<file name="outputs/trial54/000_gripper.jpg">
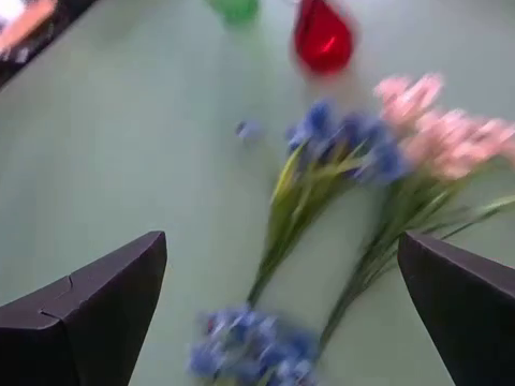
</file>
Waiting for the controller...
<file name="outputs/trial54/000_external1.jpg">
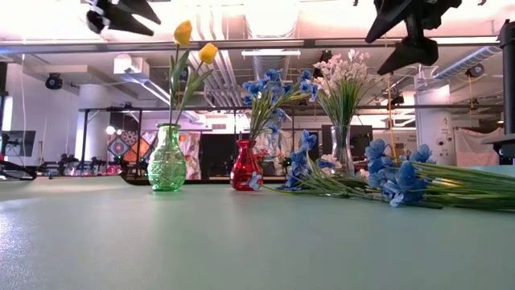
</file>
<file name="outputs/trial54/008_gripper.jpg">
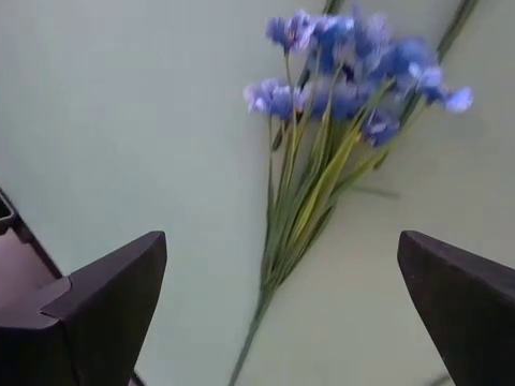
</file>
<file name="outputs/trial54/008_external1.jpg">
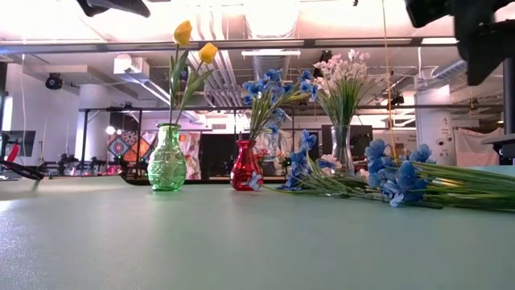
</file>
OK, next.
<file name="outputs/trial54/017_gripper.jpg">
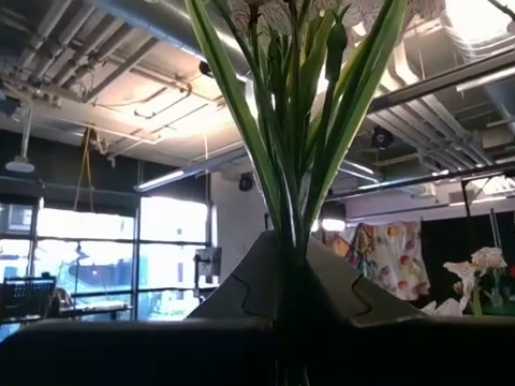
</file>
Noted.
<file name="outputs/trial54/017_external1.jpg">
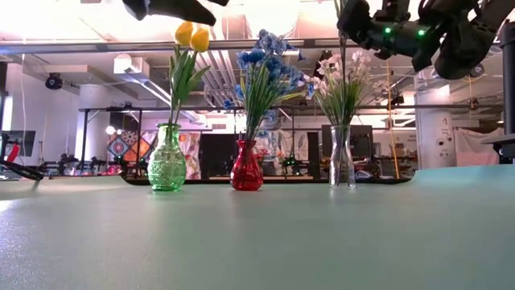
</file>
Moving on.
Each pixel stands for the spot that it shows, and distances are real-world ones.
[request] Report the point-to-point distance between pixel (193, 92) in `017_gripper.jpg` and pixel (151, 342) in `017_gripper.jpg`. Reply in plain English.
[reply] About 156.1 in.
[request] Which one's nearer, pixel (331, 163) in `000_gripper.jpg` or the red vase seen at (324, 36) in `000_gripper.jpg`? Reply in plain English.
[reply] Pixel (331, 163) in `000_gripper.jpg` sits closer.
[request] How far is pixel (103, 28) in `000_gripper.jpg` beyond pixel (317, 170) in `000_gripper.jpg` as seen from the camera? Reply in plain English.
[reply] My estimate is 10.6 in.
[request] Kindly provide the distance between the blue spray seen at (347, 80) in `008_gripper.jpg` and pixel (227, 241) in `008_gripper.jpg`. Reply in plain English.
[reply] Straight line: 5.9 in.
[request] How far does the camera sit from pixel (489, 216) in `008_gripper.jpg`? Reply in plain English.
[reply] Looks like 8.2 in.
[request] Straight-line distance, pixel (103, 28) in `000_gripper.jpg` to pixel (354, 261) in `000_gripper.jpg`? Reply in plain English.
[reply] Around 20.7 in.
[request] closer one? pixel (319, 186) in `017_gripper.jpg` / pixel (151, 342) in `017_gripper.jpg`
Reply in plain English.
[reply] Closer: pixel (151, 342) in `017_gripper.jpg`
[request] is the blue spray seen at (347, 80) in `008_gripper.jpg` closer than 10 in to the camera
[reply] yes
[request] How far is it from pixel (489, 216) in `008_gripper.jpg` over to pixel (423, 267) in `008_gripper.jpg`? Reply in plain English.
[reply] About 5.8 in, straight-line.
